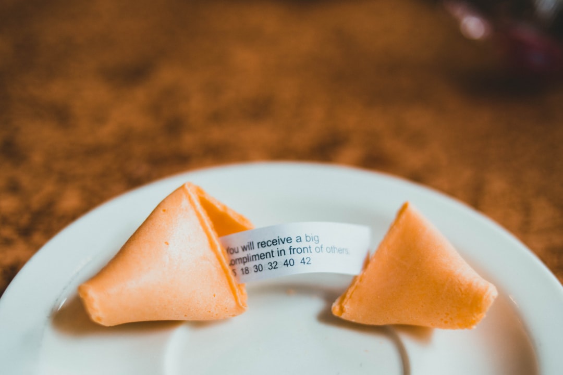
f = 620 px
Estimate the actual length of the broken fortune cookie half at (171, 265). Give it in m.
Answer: 0.046
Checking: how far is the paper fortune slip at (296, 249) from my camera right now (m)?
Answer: 0.160
